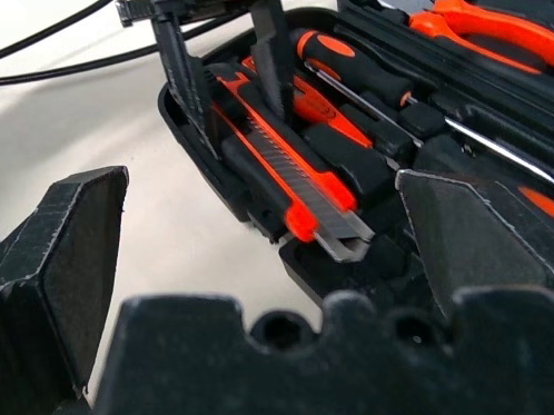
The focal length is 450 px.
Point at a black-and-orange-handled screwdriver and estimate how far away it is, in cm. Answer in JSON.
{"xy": [322, 50], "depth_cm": 27.8}
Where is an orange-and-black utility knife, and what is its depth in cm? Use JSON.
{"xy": [263, 148], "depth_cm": 22.2}
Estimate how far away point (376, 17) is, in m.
0.28
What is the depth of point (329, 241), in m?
0.18
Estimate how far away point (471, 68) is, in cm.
24.0
